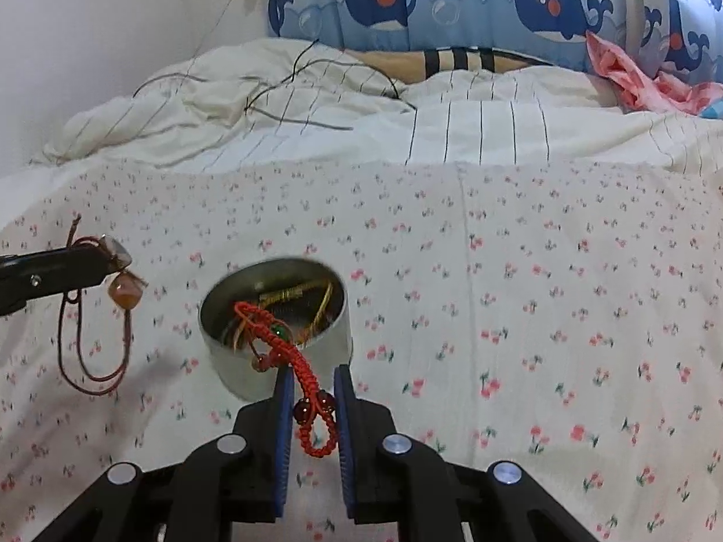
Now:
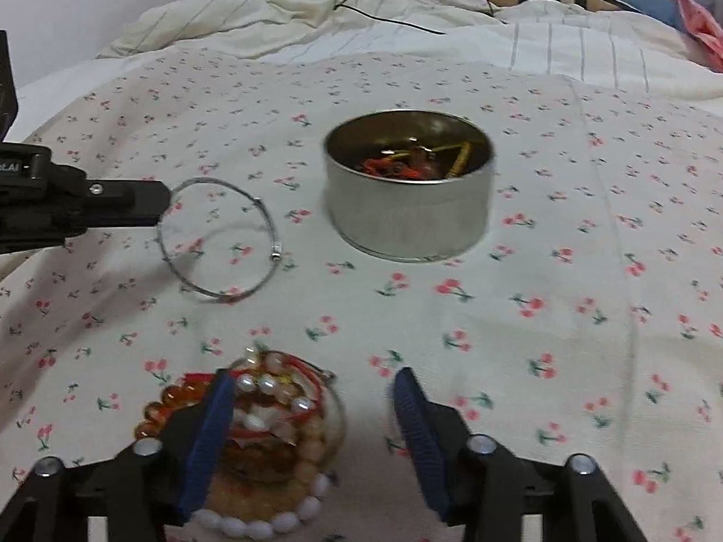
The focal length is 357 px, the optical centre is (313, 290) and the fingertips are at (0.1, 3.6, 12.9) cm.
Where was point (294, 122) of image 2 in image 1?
[191, 261]
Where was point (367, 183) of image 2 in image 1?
[229, 357]
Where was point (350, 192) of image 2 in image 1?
[220, 360]
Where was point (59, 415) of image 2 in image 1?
[25, 530]
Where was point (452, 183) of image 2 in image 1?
[307, 347]
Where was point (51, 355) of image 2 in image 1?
[10, 479]
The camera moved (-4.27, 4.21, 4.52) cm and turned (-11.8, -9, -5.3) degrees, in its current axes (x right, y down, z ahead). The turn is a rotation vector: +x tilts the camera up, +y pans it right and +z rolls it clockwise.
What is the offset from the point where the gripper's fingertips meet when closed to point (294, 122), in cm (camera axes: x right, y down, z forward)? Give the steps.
Same point in image 1: (191, 261)
Lens distortion: too large to triangulate
Estimated depth ≈ 29.6 cm
Right of the camera ≈ -1.7 cm
Down from the camera ≈ -15.1 cm
Offset = (right, down, depth) − fingertips = (-1.7, -15.1, 29.6) − (0.1, 3.6, 12.9) = (-1.8, -18.7, 16.7) cm
Would the fingertips close on that exact spot? no
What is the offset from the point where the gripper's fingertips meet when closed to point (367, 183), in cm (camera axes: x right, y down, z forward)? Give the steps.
Same point in image 1: (229, 357)
Lens distortion: small
With the camera's turn undone = (229, 357) rotated by (11.8, 9, 5.3) degrees = (285, 277)
Parallax in y = 277 − 183 = 94 px
Pixels from centre = 277 − 290 = -13 px
Depth = (focal length × move down − pixels from centre × move ahead) / parallax = (357 × 4.21 − (-13) × 4.52) / 94 = (1502.97 − (-58.76)) / 94 = 1561.73 / 94 = 16.6 cm
Right of the camera ≈ 2.6 cm
Down from the camera ≈ -5.2 cm
Offset = (right, down, depth) − fingertips = (2.6, -5.2, 16.6) − (0.1, 3.6, 12.9) = (2.5, -8.8, 3.7) cm
Would the fingertips close on that exact spot? no
